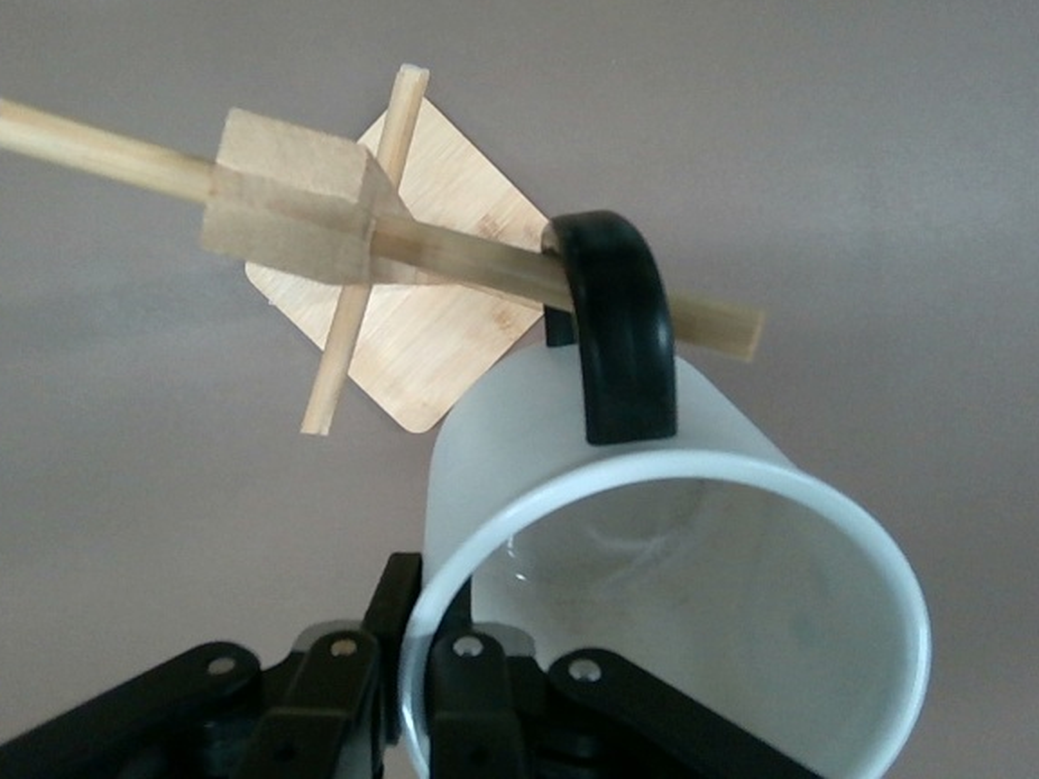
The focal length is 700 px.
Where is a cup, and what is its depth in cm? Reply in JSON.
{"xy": [686, 552], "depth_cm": 19.3}
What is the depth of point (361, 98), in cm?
44.9
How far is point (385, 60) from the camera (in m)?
0.447
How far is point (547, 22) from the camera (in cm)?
44.6
